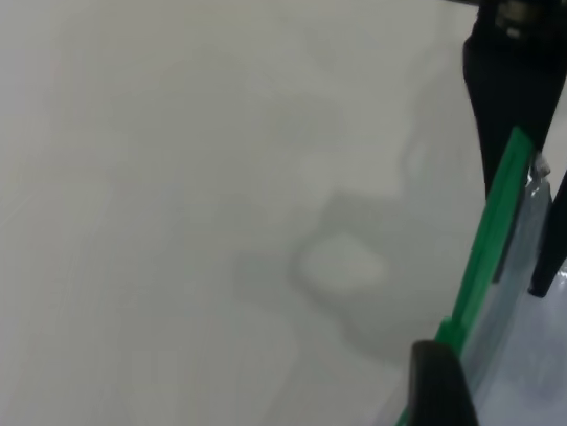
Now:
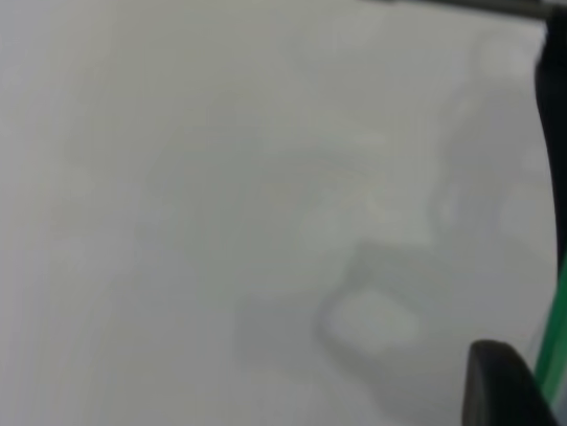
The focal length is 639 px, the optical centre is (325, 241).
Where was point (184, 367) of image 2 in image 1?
[177, 325]
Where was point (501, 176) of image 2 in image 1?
[473, 144]
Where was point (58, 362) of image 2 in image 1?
[58, 321]
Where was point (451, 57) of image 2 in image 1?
[428, 27]
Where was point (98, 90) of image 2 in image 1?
[87, 59]
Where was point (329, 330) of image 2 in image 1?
[310, 290]
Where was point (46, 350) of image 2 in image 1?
[47, 310]
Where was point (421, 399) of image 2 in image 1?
[394, 352]
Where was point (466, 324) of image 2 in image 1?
[436, 284]
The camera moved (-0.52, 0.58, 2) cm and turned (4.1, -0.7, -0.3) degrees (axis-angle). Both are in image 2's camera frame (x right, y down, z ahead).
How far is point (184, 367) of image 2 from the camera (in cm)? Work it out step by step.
In image 1: (177, 325)
Lens distortion: small
With the camera's turn undone = (177, 325) rotated by (-4.1, 0.7, 0.3) degrees = (183, 371)
Disparity in y = 371 − 367 = 4 px, too small to triangulate
Depth by eye ≈ 29.1 cm
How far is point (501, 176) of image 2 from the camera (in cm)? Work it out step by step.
In image 1: (473, 144)
Lens distortion: small
With the camera's turn undone = (473, 144) rotated by (-4.1, 0.7, 0.3) degrees = (480, 191)
Disparity in x = 480 − 501 = -21 px
Pixels from centre = 480 − 325 = 155 px
Depth = (focal length × move right − pixels from centre × move ahead) ÷ disparity = (639 × (-0.52) − 155 × 2) ÷ (-21) = (-332.28 − 310) ÷ (-21) = -642.28 ÷ (-21) = 30.6 cm
